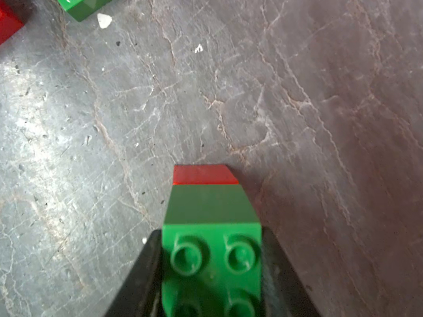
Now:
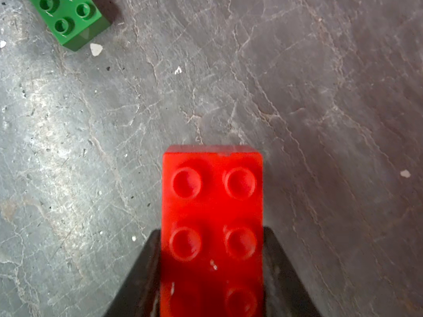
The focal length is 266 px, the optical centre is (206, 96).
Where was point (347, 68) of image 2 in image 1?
[384, 53]
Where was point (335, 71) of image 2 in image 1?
[372, 55]
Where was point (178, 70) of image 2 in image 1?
[199, 48]
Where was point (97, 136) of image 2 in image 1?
[104, 121]
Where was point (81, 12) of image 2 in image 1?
out of view
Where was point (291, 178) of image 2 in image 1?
[322, 173]
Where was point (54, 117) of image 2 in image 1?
[53, 98]
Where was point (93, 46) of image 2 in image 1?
[101, 17]
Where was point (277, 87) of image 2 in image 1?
[309, 72]
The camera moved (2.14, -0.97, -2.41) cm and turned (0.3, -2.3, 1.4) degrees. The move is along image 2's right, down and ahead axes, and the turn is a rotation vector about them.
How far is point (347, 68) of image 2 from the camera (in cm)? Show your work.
Same point in image 1: (384, 53)
Lens distortion: small
Corrected for the turn = (384, 53) rotated by (-0.3, 2.3, -1.4) degrees = (399, 49)
Disparity in x = 399 - 347 = 52 px
Pixels from centre = 399 - 206 = 193 px
Depth = (focal length · move right - pixels from centre · move ahead) / disparity = (266 · 2.14 - 193 · (-2.41)) / 52 = (569.24 - (-465.13)) / 52 = 1034.37 / 52 = 19.9 cm
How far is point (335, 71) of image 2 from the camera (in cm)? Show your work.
Same point in image 1: (372, 55)
Lens distortion: small
Corrected for the turn = (372, 55) rotated by (-0.3, 2.3, -1.4) degrees = (386, 51)
Disparity in x = 386 - 335 = 51 px
Pixels from centre = 386 - 206 = 180 px
Depth = (focal length · move right - pixels from centre · move ahead) / disparity = (266 · 2.14 - 180 · (-2.41)) / 51 = (569.24 - (-433.8)) / 51 = 1003.04 / 51 = 19.7 cm
